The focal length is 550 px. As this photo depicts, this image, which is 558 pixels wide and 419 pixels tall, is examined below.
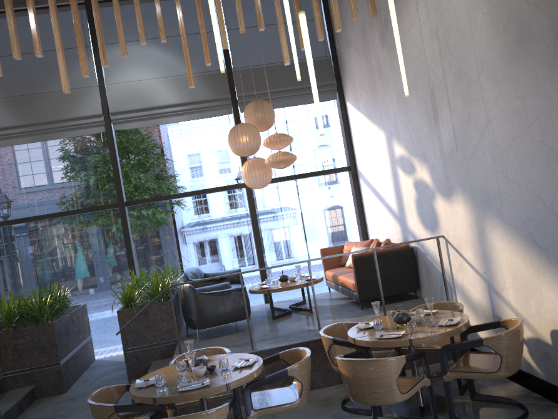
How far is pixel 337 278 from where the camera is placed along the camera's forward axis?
8.24 m

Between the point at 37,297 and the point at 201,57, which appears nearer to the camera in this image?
the point at 37,297

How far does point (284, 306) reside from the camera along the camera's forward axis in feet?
28.1

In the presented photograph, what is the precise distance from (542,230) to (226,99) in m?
6.01

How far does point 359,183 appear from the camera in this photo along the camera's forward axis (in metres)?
9.43

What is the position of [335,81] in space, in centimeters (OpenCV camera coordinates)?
(96, -217, 940)

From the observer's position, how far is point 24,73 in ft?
29.1

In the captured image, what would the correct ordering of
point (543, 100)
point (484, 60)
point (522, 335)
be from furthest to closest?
point (484, 60) → point (522, 335) → point (543, 100)

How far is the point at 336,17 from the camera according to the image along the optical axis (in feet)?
21.8

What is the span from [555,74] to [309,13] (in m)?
6.21

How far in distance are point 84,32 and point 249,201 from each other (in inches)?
150

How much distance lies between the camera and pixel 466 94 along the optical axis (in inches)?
206

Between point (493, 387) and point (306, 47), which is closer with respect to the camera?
point (306, 47)

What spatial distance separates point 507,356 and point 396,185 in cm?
366

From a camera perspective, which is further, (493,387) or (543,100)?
(493,387)

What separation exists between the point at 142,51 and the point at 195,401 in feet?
20.3

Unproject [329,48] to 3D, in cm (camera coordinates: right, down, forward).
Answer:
(87, -277, 953)

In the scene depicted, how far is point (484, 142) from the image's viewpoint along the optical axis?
16.6 feet

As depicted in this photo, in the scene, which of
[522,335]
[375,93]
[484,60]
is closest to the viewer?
[522,335]

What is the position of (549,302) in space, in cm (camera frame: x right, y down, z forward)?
(220, 76, 446)

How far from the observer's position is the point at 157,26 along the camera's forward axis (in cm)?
916

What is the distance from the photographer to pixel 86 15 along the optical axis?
356 inches

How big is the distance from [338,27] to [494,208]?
9.73 feet
